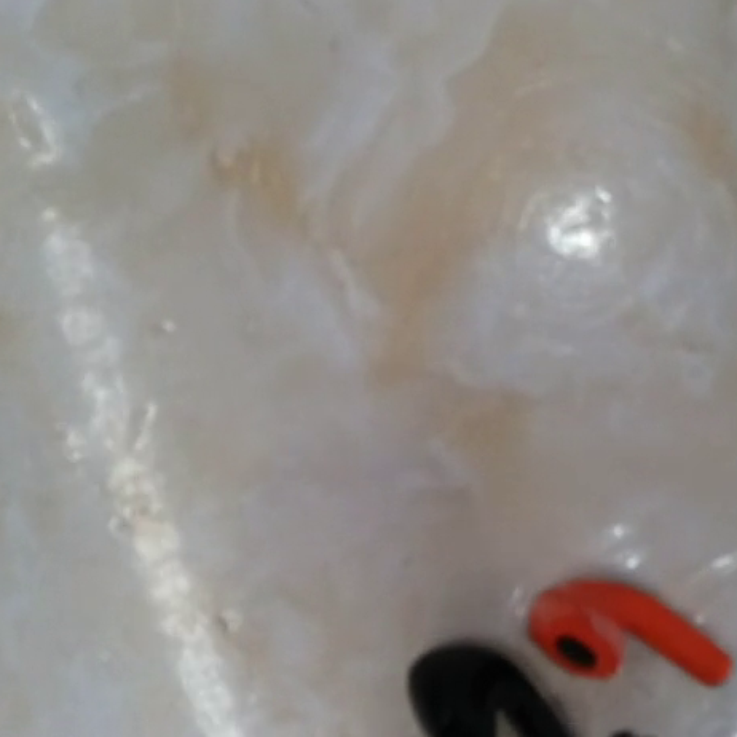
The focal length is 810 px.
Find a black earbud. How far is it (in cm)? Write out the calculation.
Pixel: (465, 685)
Endpoints: (409, 689), (536, 689)
Size in pixels = 536 − 409 = 127 px
Physical size ≈ 2.0 cm
Depth = focal length × physical size ÷ size in pixels = 810 × 2.0 ÷ 127 = 12.8 cm
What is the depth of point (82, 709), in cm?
12.2
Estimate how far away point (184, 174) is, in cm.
12.7
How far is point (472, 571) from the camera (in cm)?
12.3
